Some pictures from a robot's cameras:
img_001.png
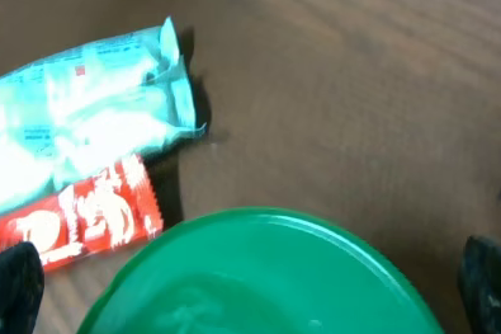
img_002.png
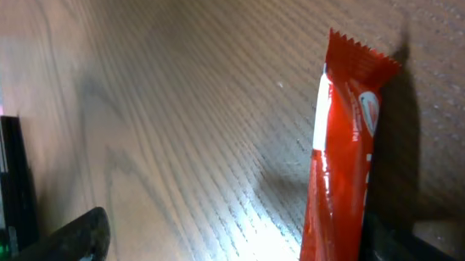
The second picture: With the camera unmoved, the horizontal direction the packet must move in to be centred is left.
